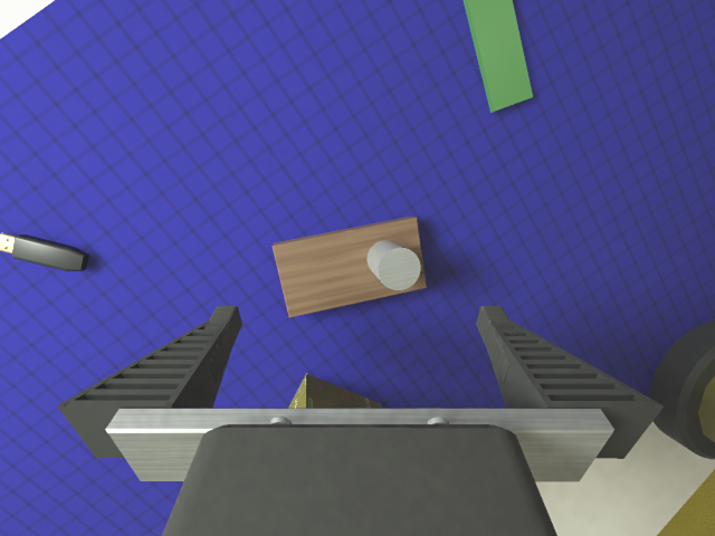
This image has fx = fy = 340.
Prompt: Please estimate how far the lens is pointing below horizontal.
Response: 76°

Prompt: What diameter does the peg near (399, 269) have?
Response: 1.8 cm

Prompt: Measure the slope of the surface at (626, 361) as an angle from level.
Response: 0°

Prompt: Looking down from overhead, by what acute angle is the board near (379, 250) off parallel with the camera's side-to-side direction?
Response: 10°

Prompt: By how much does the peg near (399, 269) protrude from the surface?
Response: 2.7 cm

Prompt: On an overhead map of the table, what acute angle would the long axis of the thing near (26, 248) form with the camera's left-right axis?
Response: 17°

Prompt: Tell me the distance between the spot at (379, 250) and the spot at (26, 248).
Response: 15.6 cm

